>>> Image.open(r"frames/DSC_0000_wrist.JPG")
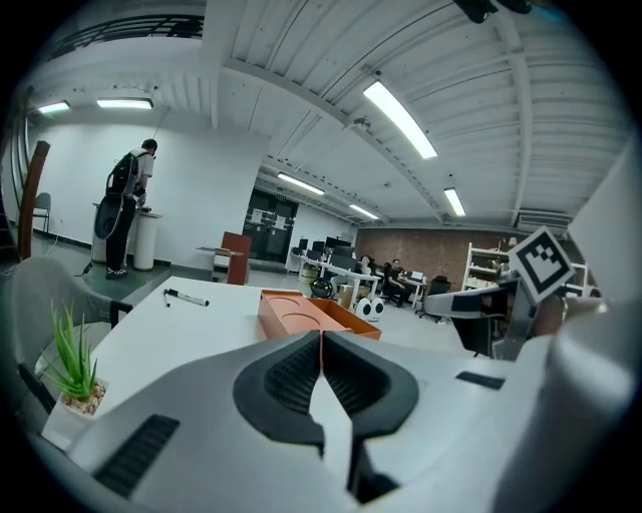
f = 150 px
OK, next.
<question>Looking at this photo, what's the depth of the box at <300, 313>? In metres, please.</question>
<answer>0.34</answer>
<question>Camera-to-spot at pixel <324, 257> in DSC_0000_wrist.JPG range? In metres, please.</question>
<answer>3.75</answer>
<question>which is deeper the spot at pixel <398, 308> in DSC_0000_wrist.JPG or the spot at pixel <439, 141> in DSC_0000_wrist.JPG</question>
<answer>spot at pixel <398, 308> in DSC_0000_wrist.JPG</answer>
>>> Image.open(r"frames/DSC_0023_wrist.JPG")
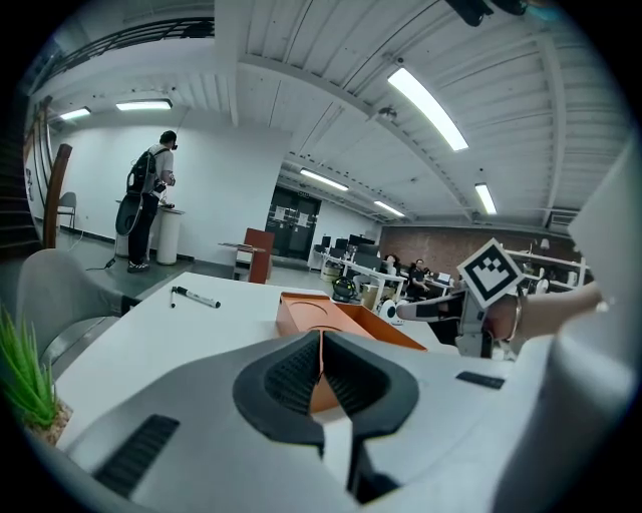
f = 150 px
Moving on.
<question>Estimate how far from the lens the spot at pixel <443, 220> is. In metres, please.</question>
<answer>4.01</answer>
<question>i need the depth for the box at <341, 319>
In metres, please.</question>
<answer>0.30</answer>
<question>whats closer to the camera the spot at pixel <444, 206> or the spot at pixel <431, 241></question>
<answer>spot at pixel <444, 206></answer>
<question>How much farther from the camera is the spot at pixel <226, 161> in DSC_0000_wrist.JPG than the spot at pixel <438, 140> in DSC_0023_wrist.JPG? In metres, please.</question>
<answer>0.54</answer>
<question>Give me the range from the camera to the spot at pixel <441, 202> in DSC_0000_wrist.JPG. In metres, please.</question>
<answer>3.26</answer>
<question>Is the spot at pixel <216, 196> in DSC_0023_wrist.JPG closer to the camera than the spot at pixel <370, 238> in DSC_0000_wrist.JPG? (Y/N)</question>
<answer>Y</answer>
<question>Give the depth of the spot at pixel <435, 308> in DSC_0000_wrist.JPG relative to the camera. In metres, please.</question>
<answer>0.16</answer>
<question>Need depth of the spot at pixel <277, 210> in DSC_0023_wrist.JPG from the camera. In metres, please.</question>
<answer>4.44</answer>
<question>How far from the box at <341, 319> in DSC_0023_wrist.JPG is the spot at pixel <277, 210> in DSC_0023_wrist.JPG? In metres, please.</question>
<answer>4.62</answer>
